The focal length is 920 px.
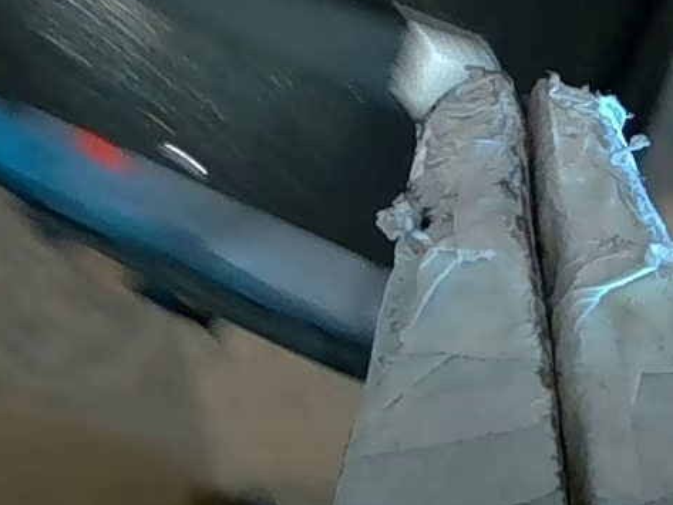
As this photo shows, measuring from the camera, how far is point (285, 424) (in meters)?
0.539

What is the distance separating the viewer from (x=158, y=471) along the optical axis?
0.592 metres

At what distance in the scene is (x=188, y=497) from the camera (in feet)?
1.951

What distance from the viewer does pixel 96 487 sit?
617mm

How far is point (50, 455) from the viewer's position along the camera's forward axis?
2.025ft

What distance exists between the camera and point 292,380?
525 millimetres

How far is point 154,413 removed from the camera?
1.869 feet

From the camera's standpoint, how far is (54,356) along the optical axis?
57.6cm

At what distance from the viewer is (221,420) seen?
1.820ft
